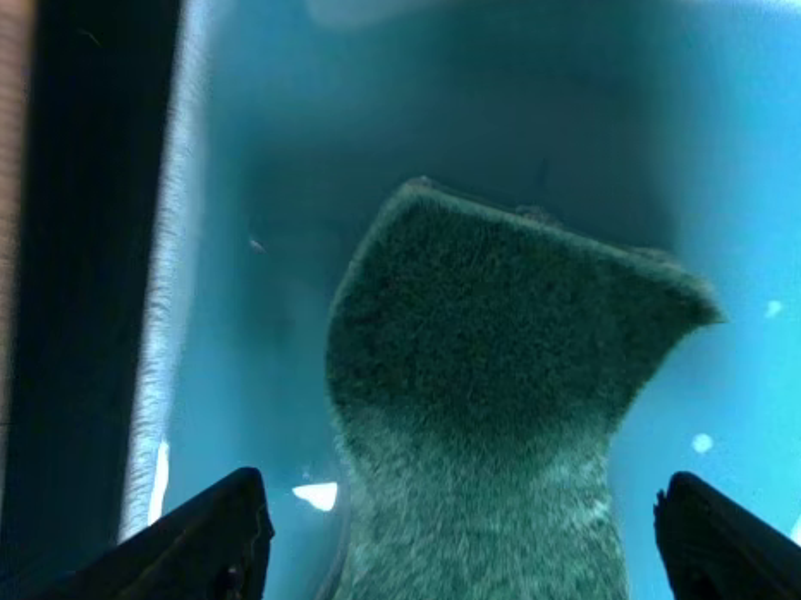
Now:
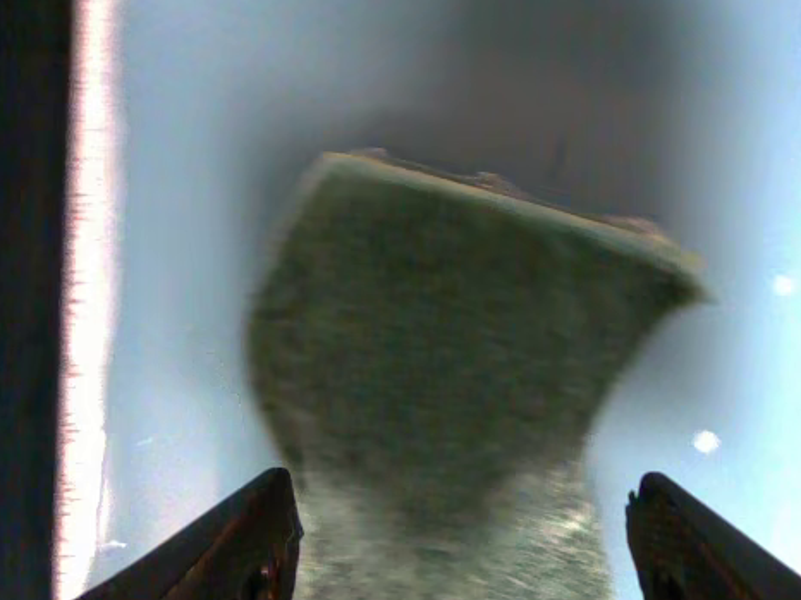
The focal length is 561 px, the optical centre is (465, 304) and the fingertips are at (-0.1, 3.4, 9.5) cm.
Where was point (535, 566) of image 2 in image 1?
[564, 548]
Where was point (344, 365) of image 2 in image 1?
[414, 367]
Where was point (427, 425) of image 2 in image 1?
[482, 421]
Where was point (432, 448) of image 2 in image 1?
[485, 440]
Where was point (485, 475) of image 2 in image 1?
[529, 465]
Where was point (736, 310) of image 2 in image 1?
[733, 329]
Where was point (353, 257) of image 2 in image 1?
[427, 274]
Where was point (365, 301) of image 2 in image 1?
[436, 313]
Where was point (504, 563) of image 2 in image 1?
[539, 544]
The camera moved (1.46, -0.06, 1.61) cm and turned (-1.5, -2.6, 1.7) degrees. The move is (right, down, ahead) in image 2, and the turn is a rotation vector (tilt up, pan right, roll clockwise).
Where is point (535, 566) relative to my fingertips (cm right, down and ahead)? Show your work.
Match in image 1: (564, 548)
Lens distortion: small
Without the rotation = (564, 548) rotated by (1.5, 2.6, -1.7) degrees = (596, 530)
Disparity in x = 596 - 535 = 61 px
Pixels from centre = 596 - 465 = 131 px
Depth = (focal length * move right - pixels from centre * move ahead) / disparity = (561 * 1.46 - 131 * 1.61) / 61 = (819.06 - 210.91) / 61 = 608.15 / 61 = 10.0 cm
Right of the camera = (x - centre x) * depth / focal length = (535 - 465) * 10.0 / 561 = 1.2 cm
Down from the camera = (y - centre y) * depth / focal length = (566 - 304) * 10.0 / 561 = 4.7 cm
From the fingertips = (right, down, depth) - fingertips = (1.2, 4.7, 10.0) - (-0.1, 3.4, 9.5) = (1.3, 1.3, 0.5) cm
Would the fingertips close on that exact spot? maybe
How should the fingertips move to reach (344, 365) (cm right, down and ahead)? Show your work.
Match in image 1: (414, 367)
Lens distortion: small
Without the rotation = (414, 367) rotated by (1.5, 2.6, -1.7) degrees = (441, 353)
Disparity in x = 441 - 344 = 97 px
Pixels from centre = 441 - 465 = -24 px
Depth = (focal length * move right - pixels from centre * move ahead) / disparity = (561 * 1.46 - (-24) * 1.61) / 97 = (819.06 - (-38.64)) / 97 = 857.7 / 97 = 8.8 cm
Right of the camera = (x - centre x) * depth / focal length = (344 - 465) * 8.8 / 561 = -1.9 cm
Down from the camera = (y - centre y) * depth / focal length = (365 - 304) * 8.8 / 561 = 1.0 cm
From the fingertips = (right, down, depth) - fingertips = (-1.9, 1.0, 8.8) - (-0.1, 3.4, 9.5) = (-1.8, -2.4, -0.7) cm
Would the fingertips close on that exact spot? no
